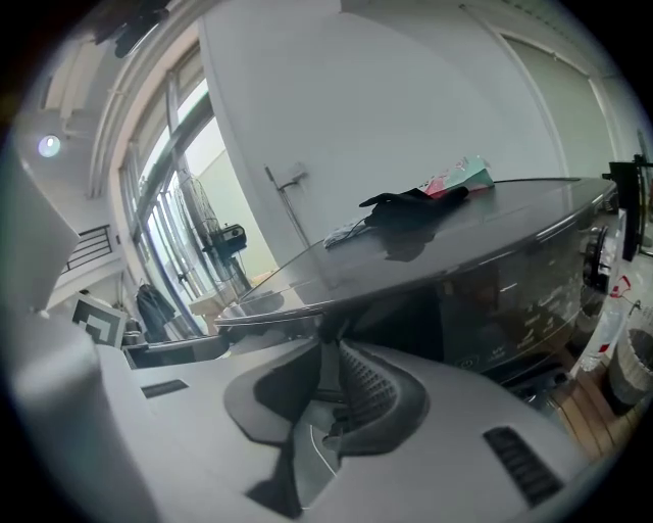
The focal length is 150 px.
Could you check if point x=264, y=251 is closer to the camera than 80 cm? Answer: nope
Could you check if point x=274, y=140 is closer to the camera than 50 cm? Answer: nope
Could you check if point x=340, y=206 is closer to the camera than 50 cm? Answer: nope
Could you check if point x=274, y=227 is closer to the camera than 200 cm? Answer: yep
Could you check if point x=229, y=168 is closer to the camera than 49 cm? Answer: nope
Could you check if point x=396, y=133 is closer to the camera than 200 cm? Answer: yep
